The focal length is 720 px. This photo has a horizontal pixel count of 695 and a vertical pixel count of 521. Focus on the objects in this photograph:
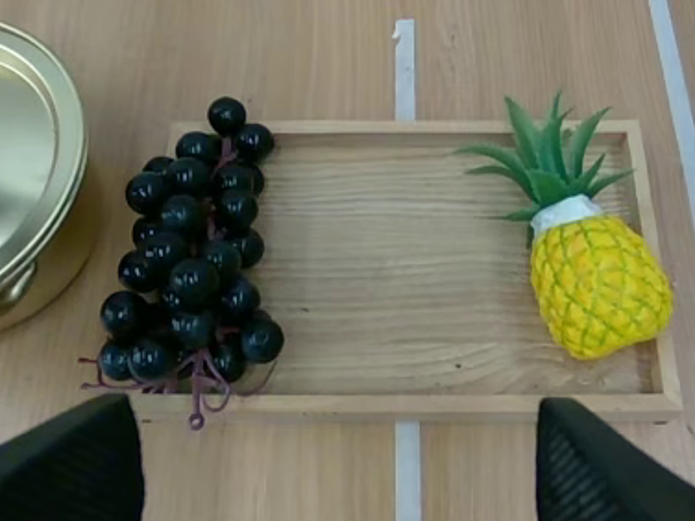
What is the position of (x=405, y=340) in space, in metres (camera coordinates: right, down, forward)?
(0.030, 0.040, 0.363)

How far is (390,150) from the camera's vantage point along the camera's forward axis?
1.327 ft

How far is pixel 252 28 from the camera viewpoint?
1.507 ft

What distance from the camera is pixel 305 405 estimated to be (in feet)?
1.123

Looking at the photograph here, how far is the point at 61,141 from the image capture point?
0.352 m

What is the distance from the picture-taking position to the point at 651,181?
0.389m

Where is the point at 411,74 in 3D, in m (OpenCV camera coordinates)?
(0.039, -0.114, 0.433)

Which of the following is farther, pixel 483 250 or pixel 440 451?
pixel 483 250

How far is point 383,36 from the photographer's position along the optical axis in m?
0.446

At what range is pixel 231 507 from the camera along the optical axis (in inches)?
13.76

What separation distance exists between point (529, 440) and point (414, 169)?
15.8cm

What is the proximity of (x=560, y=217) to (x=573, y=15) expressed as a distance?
0.182 meters

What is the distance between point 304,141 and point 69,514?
0.323 metres

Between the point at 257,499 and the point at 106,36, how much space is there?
12.01 inches

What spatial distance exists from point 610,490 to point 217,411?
267mm

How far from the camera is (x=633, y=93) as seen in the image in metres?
0.412

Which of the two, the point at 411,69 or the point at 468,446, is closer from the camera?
the point at 468,446

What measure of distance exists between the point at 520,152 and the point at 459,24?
0.448 feet

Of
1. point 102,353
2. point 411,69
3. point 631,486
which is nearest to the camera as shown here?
point 631,486

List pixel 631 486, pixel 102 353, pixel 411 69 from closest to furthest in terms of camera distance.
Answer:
pixel 631 486
pixel 102 353
pixel 411 69

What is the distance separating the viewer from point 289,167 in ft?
1.336

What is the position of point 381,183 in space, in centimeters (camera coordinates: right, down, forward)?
(1.9, -4.3, 39.8)

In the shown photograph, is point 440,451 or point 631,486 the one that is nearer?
point 631,486
